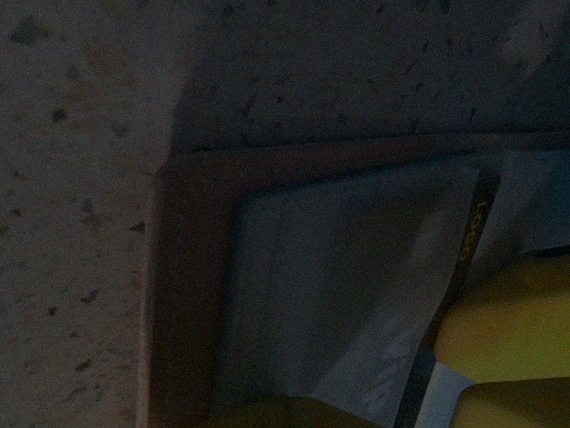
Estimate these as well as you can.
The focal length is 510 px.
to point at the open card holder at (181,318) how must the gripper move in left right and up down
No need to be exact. Needs 2cm to the left and 3cm up to point at the open card holder at (181,318).
